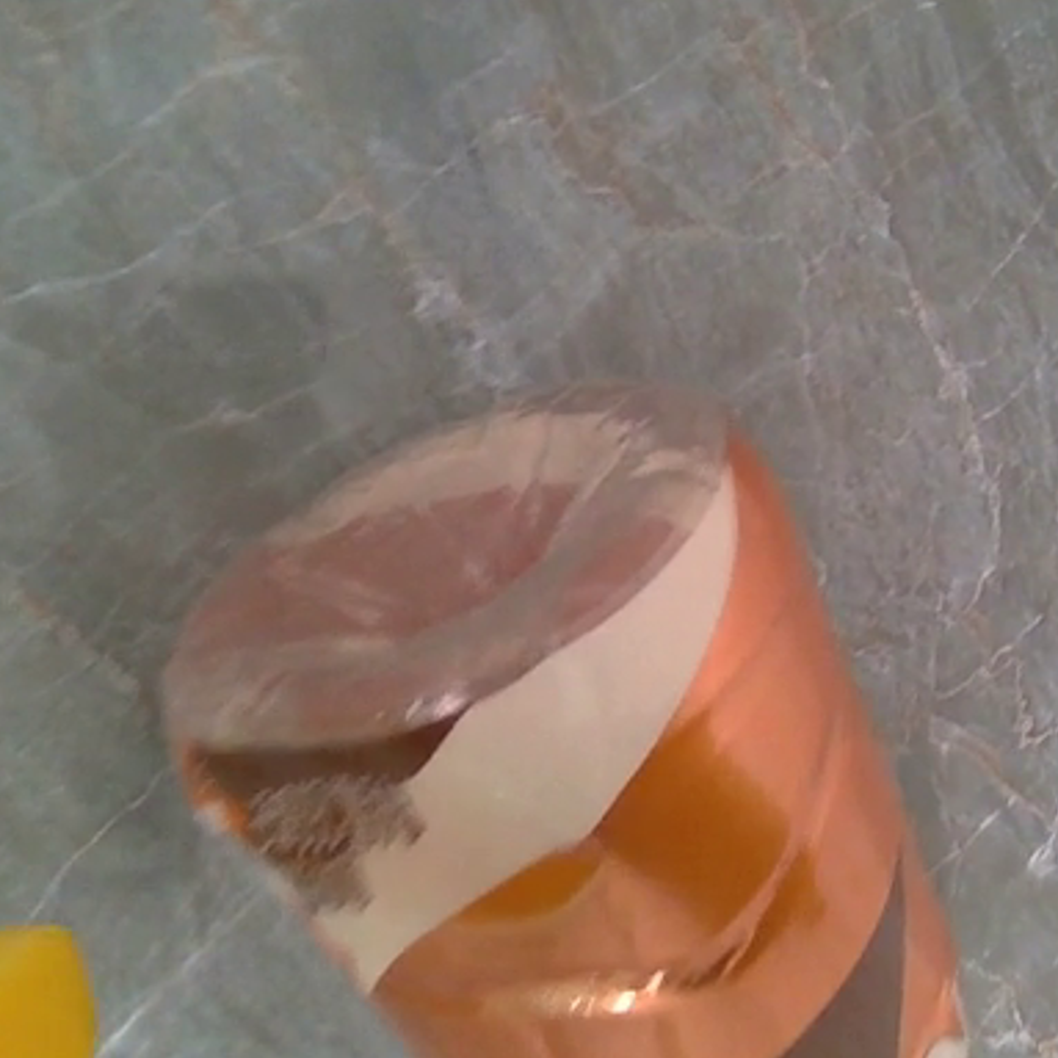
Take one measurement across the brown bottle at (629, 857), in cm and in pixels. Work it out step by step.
Physical size ~ 5.1 cm
Endpoints: (346, 968), (882, 759)
Size in pixels = sqrt((882 - 346)**2 + (968 - 759)**2) = 575 px
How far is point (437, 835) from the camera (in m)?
0.078
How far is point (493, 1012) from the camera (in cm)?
8.6
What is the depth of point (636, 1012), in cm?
8.5
